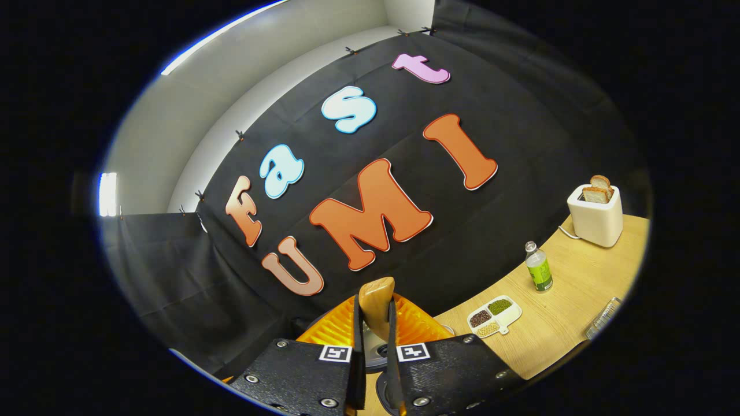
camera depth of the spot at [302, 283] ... 29.0 inches
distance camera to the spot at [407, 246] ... 24.5 inches
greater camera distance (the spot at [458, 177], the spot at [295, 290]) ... the spot at [295, 290]
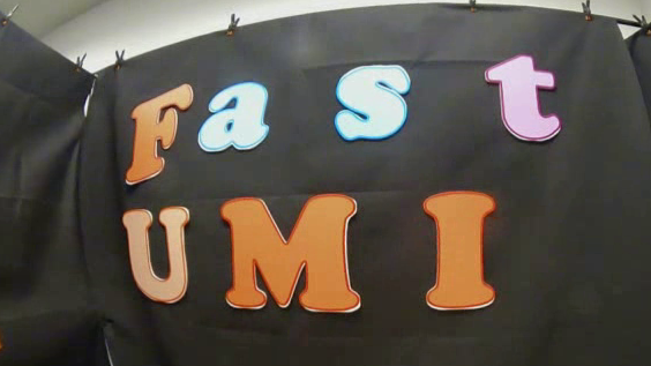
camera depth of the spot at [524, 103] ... 32.6 inches
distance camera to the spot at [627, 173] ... 27.7 inches
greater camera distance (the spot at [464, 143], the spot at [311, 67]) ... the spot at [311, 67]
